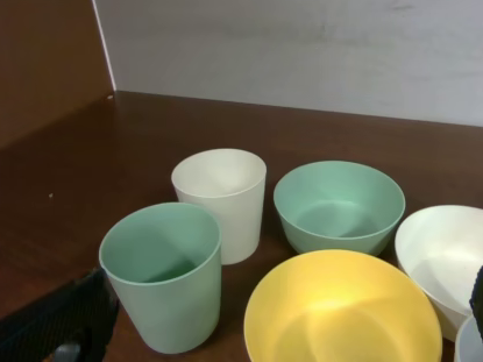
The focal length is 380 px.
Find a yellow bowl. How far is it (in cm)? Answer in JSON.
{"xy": [339, 310], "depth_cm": 28.7}
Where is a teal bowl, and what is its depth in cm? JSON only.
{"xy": [339, 200], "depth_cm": 41.0}
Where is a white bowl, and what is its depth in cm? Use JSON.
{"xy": [453, 238], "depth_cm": 34.1}
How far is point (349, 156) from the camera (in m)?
0.509
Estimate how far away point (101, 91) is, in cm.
70.8
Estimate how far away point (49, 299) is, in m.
0.074
